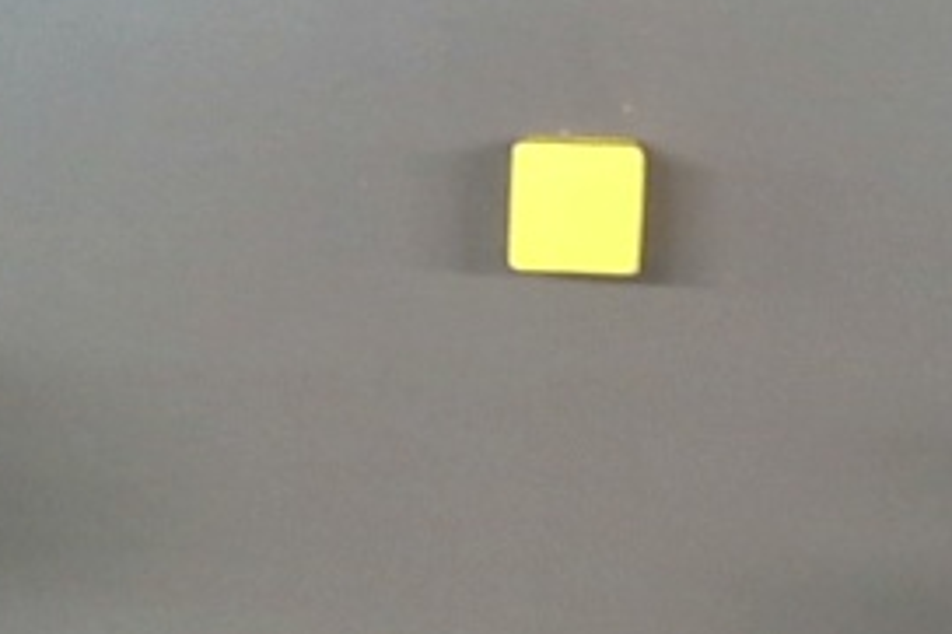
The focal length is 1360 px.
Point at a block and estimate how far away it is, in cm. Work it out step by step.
Pixel: (575, 204)
Endpoints: (509, 208), (645, 208)
Span in the image = 645 - 509 = 136 px
True span ≈ 5.3 cm
Depth = focal length * true span / span in the image = 1360 * 5.3 / 136 = 53.0 cm
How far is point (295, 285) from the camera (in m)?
0.590
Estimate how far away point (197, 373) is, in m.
0.602
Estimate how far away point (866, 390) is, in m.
0.574
